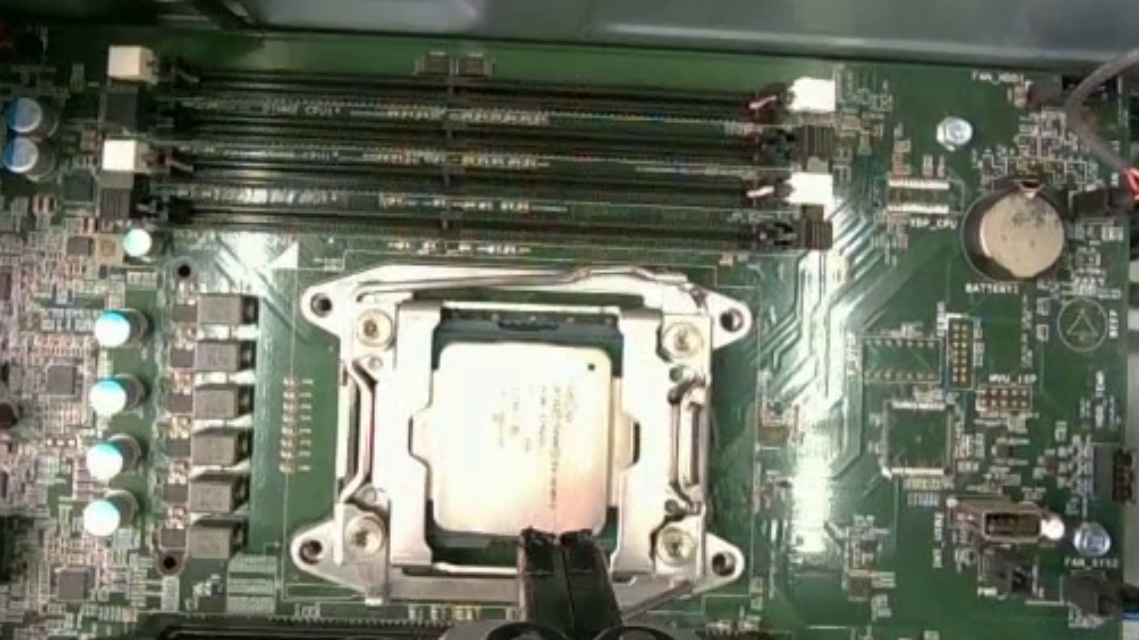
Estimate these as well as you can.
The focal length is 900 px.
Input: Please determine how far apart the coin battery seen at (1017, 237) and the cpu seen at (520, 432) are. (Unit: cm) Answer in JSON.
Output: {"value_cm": 12.4}
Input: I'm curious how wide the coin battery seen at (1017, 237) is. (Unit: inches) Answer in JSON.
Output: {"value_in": 0.9}
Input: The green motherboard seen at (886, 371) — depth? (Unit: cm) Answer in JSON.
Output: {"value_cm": 21.2}
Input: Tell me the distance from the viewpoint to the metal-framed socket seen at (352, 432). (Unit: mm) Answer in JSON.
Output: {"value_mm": 204}
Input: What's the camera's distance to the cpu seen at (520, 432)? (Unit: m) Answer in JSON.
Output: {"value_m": 0.202}
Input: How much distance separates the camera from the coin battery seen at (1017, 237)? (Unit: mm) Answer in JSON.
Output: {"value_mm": 208}
